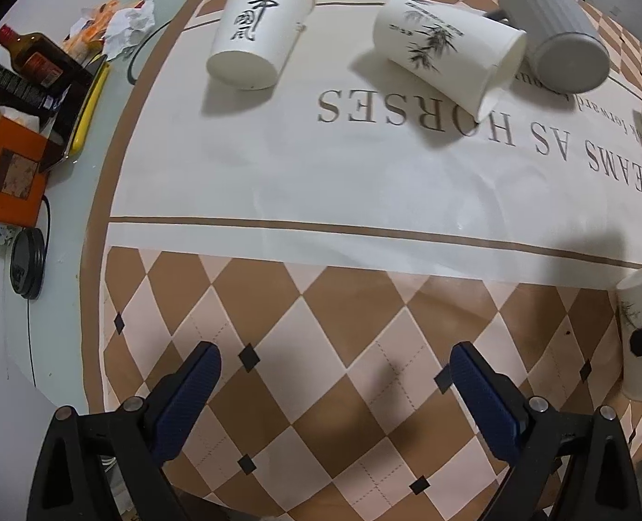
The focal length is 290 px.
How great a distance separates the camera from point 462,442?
0.14 meters

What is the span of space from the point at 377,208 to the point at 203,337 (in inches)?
5.35

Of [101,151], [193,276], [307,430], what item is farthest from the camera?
[101,151]

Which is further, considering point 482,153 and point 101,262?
point 101,262

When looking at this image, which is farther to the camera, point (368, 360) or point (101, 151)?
point (101, 151)

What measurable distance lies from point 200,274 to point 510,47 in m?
0.23

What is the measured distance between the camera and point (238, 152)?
7.02 inches

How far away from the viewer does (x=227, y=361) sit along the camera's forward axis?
0.16 m

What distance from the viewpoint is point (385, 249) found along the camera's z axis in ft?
0.52

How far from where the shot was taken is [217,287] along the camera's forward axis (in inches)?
6.70

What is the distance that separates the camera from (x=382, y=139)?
6.50 inches

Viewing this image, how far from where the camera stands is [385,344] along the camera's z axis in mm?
153

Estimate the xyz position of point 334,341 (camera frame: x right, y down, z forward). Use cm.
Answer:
(0.7, 4.6, 15.7)

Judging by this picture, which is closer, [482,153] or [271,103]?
[482,153]

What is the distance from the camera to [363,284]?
0.519ft

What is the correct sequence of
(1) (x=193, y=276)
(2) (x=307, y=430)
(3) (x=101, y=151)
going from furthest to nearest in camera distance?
(3) (x=101, y=151) > (1) (x=193, y=276) > (2) (x=307, y=430)

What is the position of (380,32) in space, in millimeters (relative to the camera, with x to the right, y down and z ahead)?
(37, -148, 137)

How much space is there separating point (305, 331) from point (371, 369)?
0.04m

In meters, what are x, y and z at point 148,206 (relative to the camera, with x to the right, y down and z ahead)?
(-0.131, -0.040, 0.185)

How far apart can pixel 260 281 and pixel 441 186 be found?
0.405 feet

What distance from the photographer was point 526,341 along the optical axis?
13.9cm

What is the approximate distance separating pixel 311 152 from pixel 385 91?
7.0 cm

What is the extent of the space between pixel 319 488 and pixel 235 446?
0.06 m
